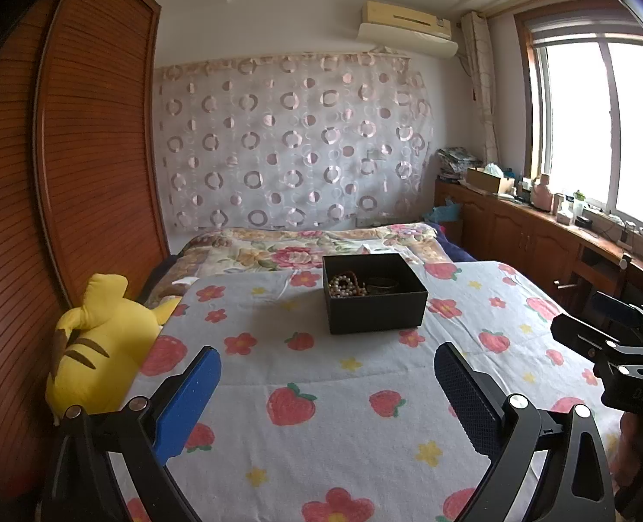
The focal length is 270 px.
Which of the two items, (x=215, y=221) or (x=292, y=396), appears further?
(x=215, y=221)

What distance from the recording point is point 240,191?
203.0 centimetres

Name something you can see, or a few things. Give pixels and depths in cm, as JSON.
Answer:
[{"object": "beaded jewelry", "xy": [348, 284], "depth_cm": 42.6}, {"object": "open black cardboard box", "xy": [379, 315], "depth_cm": 32.4}, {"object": "bed", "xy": [328, 431], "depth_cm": 20.6}]

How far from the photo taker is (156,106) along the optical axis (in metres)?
1.604

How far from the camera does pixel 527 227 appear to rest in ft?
4.009

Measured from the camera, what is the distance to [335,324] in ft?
1.064

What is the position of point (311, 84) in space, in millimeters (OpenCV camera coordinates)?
(-90, -1382, 1755)

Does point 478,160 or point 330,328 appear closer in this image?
point 330,328

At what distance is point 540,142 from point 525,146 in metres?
0.147

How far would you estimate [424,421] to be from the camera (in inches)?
8.12

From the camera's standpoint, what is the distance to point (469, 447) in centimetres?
17.0

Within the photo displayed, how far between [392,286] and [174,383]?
0.387 meters

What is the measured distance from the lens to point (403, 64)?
5.676 ft

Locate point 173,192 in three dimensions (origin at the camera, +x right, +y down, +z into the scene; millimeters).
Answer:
(-1236, -579, 1932)

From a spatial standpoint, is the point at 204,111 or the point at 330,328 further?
the point at 204,111

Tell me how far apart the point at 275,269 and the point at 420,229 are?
86.8 cm

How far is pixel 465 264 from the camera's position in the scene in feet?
1.683

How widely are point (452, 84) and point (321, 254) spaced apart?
81.62 inches
